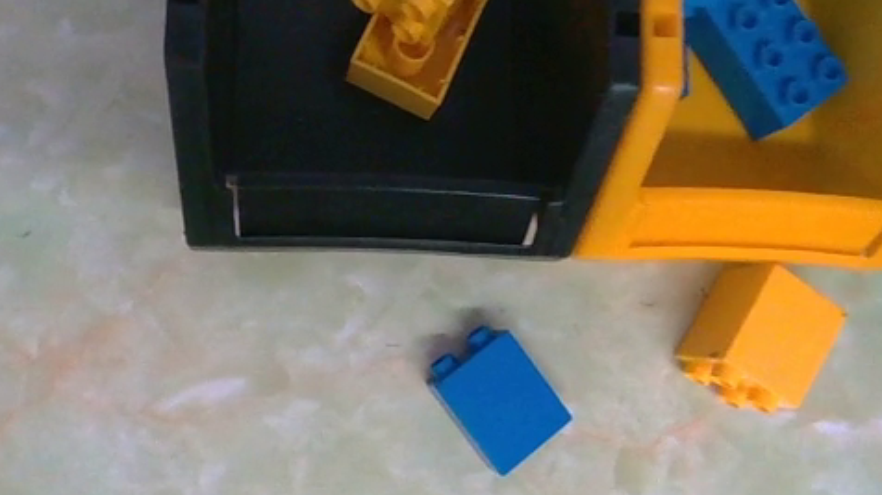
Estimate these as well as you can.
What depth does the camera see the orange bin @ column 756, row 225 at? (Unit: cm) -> Approx. 23.4 cm
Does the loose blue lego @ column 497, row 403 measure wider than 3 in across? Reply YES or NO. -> NO
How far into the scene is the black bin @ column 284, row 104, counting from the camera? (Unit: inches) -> Approx. 9.8 in
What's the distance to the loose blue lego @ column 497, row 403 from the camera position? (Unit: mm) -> Approx. 243 mm
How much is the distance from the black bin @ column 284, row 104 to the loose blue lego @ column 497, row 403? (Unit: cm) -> Approx. 12.4 cm
